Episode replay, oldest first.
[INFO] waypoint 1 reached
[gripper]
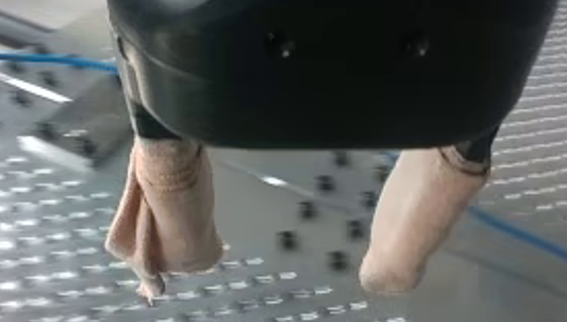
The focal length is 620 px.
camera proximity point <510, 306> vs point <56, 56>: Point <510, 306>
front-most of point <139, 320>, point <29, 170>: Point <139, 320>
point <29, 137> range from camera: 0.389 m
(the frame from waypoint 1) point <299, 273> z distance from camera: 0.332 m
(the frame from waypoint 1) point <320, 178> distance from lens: 0.394 m
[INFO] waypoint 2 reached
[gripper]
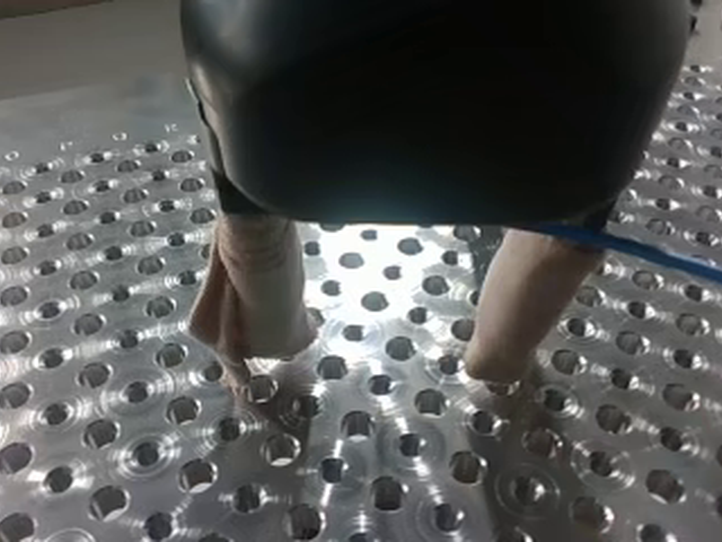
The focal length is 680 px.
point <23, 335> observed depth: 0.193 m
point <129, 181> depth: 0.247 m
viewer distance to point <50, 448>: 0.164 m
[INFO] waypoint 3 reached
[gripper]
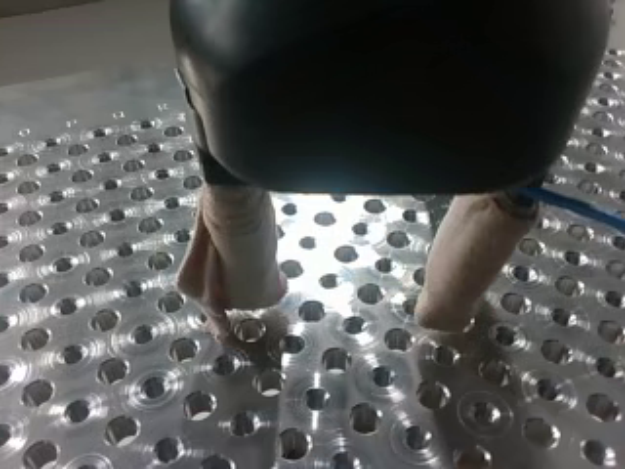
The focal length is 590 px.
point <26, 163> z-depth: 0.243 m
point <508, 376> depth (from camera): 0.163 m
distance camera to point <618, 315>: 0.178 m
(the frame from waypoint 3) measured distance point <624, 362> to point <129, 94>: 0.234 m
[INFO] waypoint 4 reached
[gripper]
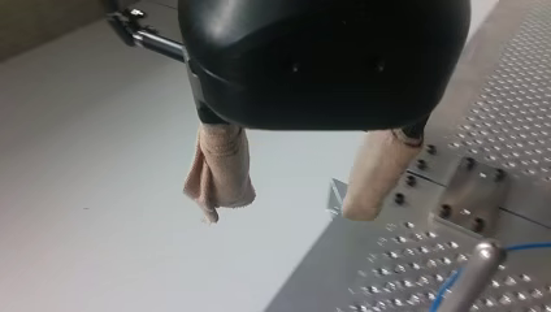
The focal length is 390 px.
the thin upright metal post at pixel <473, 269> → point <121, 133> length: 1.407 m
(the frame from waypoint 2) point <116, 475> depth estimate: 0.158 m
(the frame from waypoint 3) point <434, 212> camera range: 0.217 m
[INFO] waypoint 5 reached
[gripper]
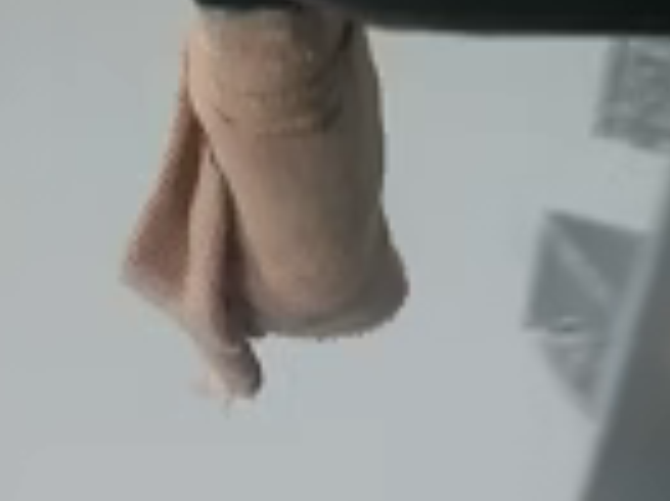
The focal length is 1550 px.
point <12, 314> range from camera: 1.241 m
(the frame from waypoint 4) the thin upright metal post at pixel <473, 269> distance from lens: 0.167 m
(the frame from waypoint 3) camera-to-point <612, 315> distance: 0.178 m
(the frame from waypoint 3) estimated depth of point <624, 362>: 0.165 m
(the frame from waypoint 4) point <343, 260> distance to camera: 0.336 m
